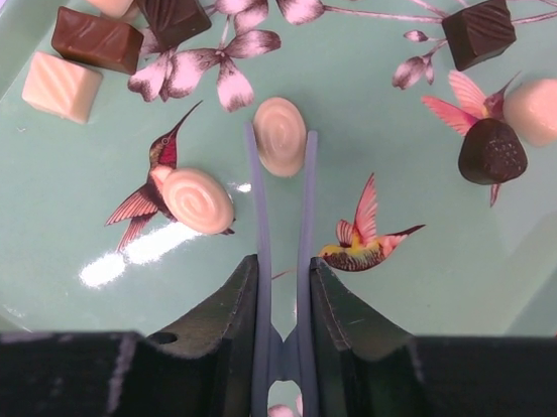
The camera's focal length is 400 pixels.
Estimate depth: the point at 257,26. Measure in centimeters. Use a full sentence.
In camera coordinates, the point at 257,26 has a depth of 19.4 centimeters.
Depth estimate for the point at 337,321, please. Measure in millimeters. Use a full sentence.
The distance from the camera to the point at 337,321 is 84 millimeters.
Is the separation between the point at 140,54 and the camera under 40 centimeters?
Yes.
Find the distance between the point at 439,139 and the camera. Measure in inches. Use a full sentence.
From the viewpoint of this photo, the point at 439,139 is 7.9 inches away.
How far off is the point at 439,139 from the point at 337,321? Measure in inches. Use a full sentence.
Measured in 3D, the distance from the point at 337,321 to the point at 439,139 is 5.9 inches.
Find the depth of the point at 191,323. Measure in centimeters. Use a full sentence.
Seen from the camera, the point at 191,323 lies at a depth of 8.4 centimeters.
